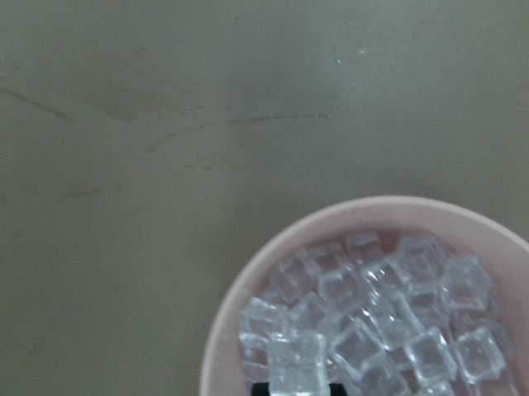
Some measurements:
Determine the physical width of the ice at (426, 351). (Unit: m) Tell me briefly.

0.022 m or so.

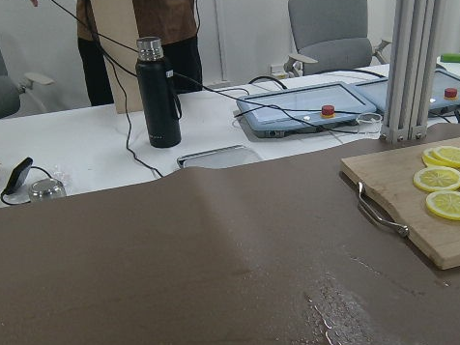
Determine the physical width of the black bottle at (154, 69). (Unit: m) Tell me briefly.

0.068 m or so.

